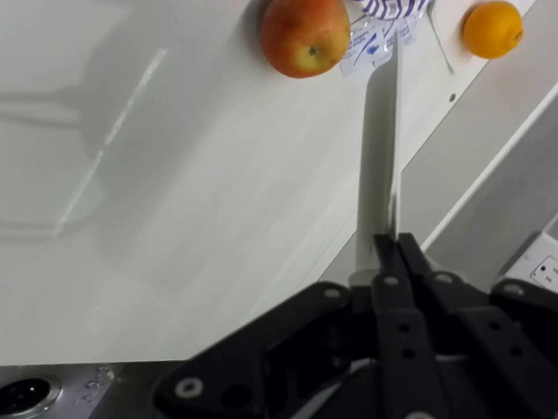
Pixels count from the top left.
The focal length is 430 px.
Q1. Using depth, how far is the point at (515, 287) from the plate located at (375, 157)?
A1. about 7.3 cm

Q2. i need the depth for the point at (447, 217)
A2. about 57.8 cm

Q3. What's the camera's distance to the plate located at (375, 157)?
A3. about 16.7 cm

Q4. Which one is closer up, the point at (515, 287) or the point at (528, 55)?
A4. the point at (515, 287)

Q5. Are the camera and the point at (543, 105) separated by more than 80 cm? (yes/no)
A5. no

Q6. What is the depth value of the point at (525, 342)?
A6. about 8.7 cm

